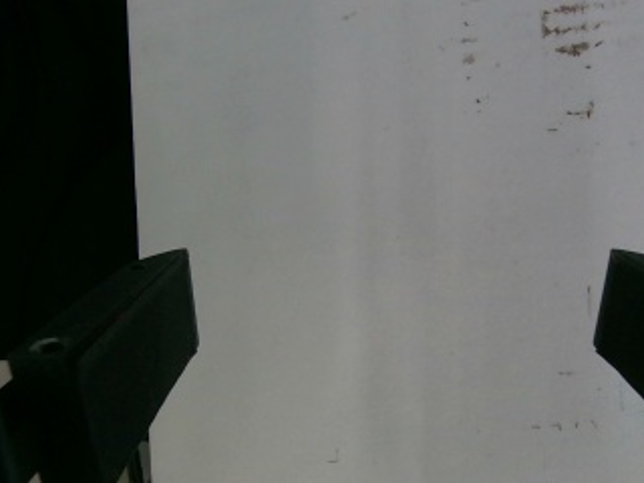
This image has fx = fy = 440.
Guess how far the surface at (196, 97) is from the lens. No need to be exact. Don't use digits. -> twenty-four centimetres
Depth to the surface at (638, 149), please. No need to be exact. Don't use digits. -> twenty-one centimetres
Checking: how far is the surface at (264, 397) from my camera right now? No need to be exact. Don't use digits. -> twenty-four centimetres
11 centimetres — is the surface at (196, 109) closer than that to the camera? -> no
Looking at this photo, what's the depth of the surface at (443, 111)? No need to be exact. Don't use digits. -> twenty-three centimetres
